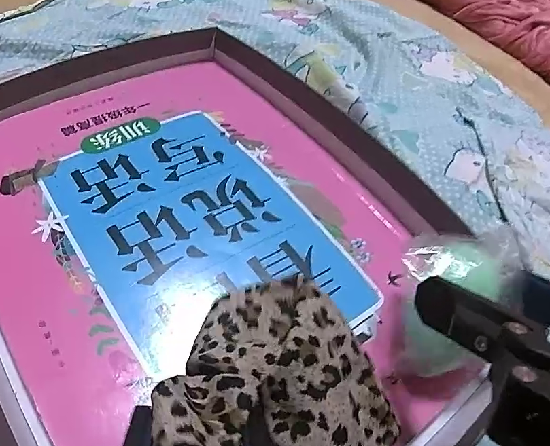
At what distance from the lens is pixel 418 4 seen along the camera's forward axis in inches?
22.57

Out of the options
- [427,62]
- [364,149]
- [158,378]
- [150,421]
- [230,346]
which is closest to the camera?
[150,421]

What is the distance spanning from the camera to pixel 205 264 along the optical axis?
0.609ft

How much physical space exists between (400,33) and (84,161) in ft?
1.21

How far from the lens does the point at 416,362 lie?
0.523 ft

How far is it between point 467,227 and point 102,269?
0.18 meters

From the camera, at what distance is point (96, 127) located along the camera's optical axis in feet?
0.77

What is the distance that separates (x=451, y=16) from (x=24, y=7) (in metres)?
0.60

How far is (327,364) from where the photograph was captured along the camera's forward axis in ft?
0.41

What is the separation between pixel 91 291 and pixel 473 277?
161mm

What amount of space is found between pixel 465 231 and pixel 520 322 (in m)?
0.10

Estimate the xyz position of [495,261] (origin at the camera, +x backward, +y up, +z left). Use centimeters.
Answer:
(-16.4, -1.2, -9.7)

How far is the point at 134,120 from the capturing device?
0.25 meters

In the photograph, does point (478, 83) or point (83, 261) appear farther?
point (478, 83)

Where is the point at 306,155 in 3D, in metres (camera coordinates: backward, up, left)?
(-0.253, 0.041, -0.020)

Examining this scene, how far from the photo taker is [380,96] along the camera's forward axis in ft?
1.08

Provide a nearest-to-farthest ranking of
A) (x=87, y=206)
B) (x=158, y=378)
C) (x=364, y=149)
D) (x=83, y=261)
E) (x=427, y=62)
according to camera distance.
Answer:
1. (x=158, y=378)
2. (x=83, y=261)
3. (x=87, y=206)
4. (x=364, y=149)
5. (x=427, y=62)

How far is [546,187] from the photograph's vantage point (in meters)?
0.30

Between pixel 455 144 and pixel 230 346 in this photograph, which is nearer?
pixel 230 346

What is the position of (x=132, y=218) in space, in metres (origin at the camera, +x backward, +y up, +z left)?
(-0.194, 0.003, 0.068)

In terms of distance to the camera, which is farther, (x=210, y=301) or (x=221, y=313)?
(x=210, y=301)

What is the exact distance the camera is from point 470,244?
168 millimetres

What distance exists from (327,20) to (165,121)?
25.1 cm
